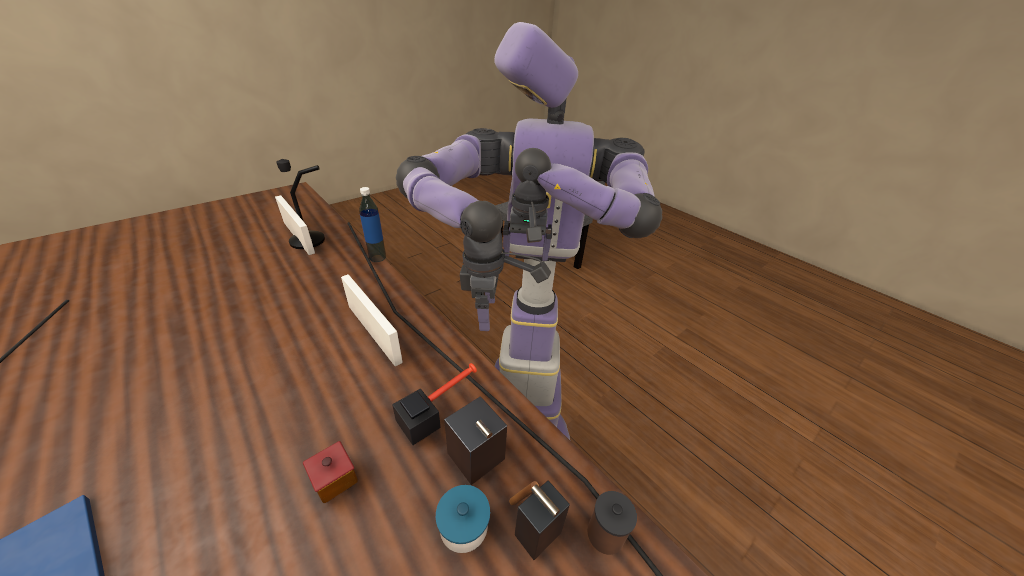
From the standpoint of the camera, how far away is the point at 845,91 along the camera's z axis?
2690mm

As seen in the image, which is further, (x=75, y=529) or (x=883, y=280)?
(x=883, y=280)

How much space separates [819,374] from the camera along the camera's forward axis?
7.377ft

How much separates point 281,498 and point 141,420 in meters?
0.46

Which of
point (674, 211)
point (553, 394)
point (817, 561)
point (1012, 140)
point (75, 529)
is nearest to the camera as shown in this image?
point (75, 529)

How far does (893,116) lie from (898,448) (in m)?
2.12

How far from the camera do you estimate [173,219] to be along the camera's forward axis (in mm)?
1760

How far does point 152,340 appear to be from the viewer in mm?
1177

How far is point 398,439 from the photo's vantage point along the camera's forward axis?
959 mm

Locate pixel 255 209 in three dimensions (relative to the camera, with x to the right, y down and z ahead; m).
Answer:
(-1.239, -0.379, 1.874)

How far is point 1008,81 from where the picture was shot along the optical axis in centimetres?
217.0

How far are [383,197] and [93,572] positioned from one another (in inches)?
137.06

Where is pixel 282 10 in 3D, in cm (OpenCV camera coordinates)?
(-163.8, -198.1, 276.9)

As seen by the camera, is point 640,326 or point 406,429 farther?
point 640,326

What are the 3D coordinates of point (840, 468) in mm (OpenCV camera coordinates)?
(1516, 833, 1791)

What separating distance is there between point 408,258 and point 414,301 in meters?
1.70

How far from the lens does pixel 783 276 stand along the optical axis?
3056 millimetres

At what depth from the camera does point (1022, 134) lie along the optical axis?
7.211ft

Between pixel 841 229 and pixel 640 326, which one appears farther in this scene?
pixel 841 229

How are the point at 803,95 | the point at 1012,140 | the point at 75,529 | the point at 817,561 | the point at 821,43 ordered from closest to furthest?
1. the point at 75,529
2. the point at 817,561
3. the point at 1012,140
4. the point at 821,43
5. the point at 803,95

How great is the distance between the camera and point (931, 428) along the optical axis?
78.33 inches

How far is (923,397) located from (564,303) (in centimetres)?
204.9

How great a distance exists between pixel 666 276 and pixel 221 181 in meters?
3.53
